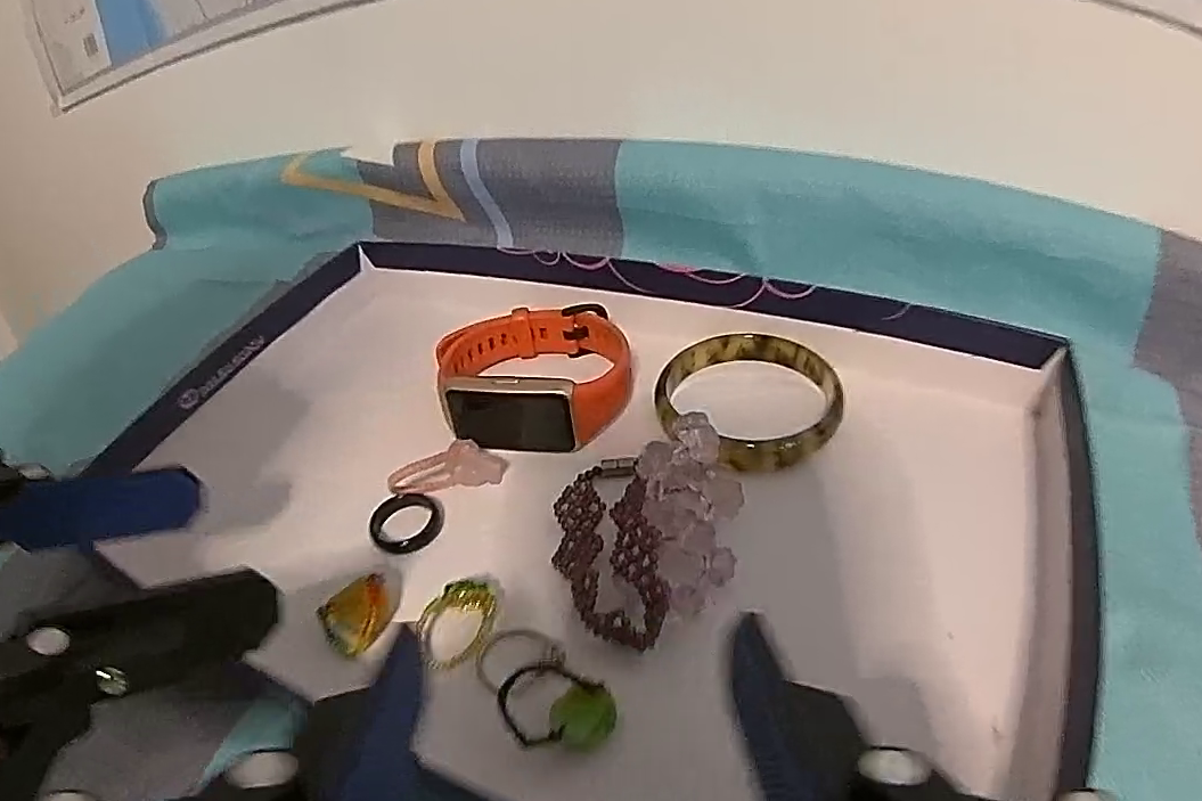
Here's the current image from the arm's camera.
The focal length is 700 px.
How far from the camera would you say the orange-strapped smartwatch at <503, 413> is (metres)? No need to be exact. About 0.22m from the camera.
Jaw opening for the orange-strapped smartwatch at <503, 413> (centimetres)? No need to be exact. About 6cm across.
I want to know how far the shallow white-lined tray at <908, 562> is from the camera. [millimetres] Approximately 172mm.
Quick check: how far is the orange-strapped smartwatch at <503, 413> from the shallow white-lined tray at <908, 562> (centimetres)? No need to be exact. About 13cm.
